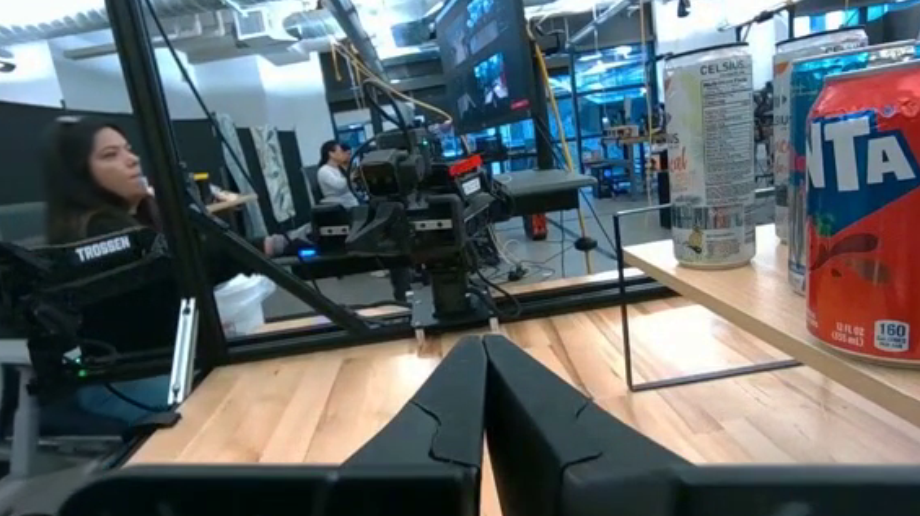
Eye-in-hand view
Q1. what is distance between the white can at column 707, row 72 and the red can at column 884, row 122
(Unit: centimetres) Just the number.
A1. 18

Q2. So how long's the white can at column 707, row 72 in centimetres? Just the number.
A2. 15

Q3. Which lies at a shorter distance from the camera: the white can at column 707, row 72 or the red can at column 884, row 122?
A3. red can

